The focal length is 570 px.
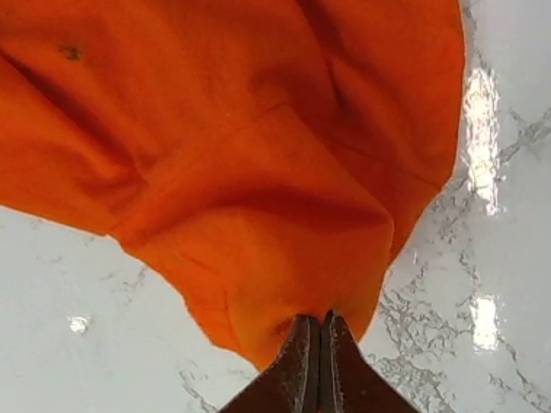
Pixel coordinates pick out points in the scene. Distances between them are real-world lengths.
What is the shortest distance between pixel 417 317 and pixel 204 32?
14.5 cm

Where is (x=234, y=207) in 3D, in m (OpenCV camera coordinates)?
(-0.015, 0.001, 0.214)

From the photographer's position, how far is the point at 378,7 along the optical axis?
0.205m

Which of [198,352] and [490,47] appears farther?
[198,352]

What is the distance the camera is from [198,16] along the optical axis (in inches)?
8.47

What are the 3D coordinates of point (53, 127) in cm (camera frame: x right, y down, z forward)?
(-9.0, -3.2, 24.2)

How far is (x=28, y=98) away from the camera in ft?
0.787

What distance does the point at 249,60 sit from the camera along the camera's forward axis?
215 mm

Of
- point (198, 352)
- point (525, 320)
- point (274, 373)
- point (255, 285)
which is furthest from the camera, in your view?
point (198, 352)

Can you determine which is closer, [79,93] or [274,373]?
[274,373]

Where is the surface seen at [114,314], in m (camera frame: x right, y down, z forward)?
(-0.077, 0.052, 0.278)

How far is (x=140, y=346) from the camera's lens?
0.280 m

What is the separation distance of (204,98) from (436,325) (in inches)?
5.36

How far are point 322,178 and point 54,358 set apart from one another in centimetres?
17.7

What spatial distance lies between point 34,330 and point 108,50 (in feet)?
0.481

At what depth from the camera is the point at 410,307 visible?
0.243 metres

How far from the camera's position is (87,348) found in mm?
287

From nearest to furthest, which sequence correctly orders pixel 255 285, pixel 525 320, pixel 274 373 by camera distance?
1. pixel 274 373
2. pixel 255 285
3. pixel 525 320

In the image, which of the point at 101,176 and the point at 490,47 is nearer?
the point at 490,47

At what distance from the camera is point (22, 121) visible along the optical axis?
0.799 ft

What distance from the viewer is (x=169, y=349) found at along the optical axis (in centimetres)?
27.6

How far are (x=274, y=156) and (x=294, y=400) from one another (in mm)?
135

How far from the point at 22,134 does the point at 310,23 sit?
0.127 metres
